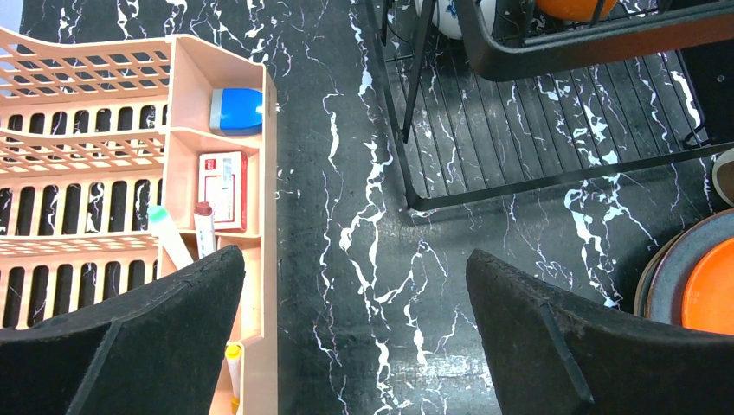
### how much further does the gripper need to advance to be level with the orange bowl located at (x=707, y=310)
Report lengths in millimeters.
50

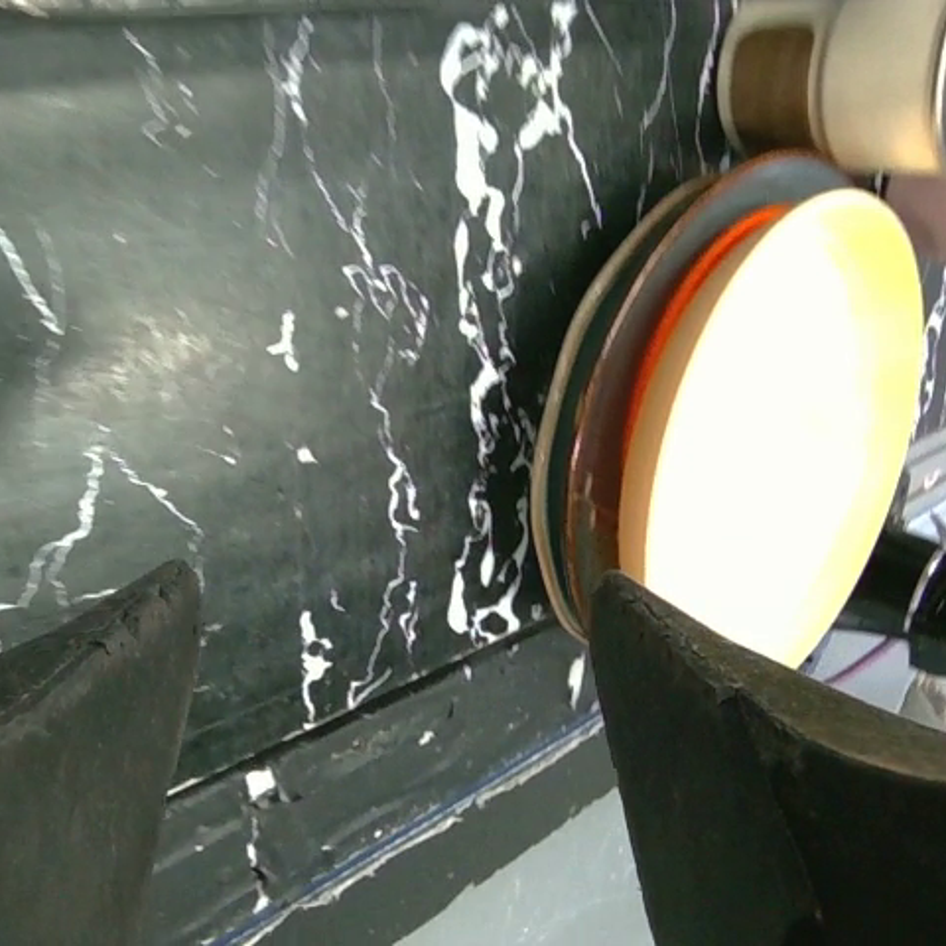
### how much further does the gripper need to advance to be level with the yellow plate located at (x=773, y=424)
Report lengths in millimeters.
160

